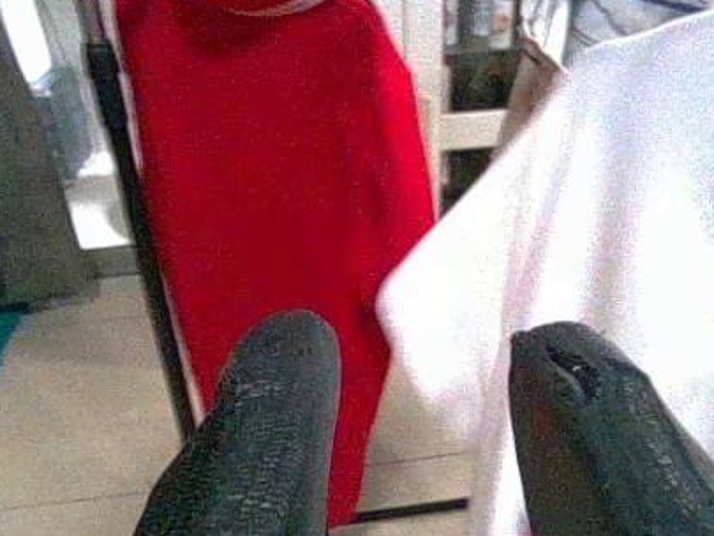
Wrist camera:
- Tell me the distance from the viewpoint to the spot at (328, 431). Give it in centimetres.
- about 7.8 cm
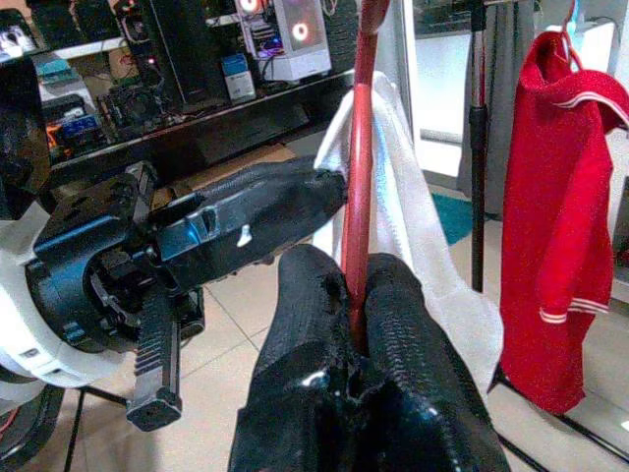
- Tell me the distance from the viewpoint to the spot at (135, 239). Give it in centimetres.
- about 13.3 cm
